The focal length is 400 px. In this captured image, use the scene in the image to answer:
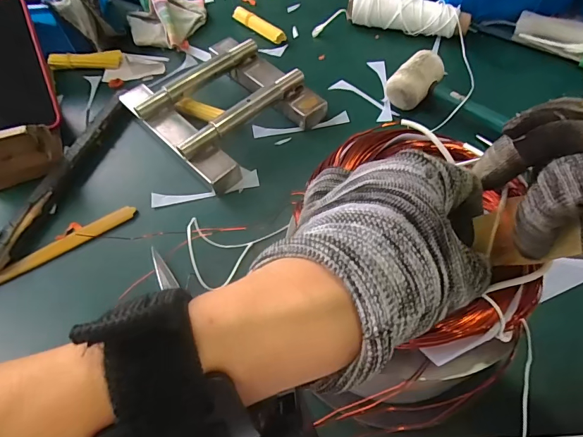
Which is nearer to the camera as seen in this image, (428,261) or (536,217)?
(428,261)

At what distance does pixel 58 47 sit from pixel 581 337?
2.363ft

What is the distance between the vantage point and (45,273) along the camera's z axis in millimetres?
421

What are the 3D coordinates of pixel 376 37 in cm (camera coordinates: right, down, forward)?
(12.7, -27.0, 58.2)

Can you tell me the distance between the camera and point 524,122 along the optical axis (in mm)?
169

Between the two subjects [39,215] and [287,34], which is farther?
[287,34]

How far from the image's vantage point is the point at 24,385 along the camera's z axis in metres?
0.09

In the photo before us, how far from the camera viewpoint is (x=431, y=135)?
0.22 meters

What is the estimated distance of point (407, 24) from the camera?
553mm

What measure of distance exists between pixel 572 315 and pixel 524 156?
25.2 cm

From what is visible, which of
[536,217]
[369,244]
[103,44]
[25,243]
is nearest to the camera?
[369,244]

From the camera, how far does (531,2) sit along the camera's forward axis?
1.786 feet

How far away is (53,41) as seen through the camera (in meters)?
0.57

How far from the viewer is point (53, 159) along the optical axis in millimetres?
479

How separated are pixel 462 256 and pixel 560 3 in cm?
61.9

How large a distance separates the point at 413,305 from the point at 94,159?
46.8 cm

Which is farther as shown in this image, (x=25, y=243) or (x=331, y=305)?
(x=25, y=243)

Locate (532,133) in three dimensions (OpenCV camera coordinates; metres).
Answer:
(0.108, -0.038, 0.172)

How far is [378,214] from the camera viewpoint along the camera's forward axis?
0.14 metres

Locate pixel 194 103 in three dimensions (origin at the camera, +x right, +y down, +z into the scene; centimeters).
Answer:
(-12.2, -14.6, 50.9)

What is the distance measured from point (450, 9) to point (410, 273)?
0.54 meters

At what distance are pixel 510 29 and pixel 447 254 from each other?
1.855 feet

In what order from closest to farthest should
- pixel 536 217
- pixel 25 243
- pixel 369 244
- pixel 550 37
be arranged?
pixel 369 244
pixel 536 217
pixel 25 243
pixel 550 37
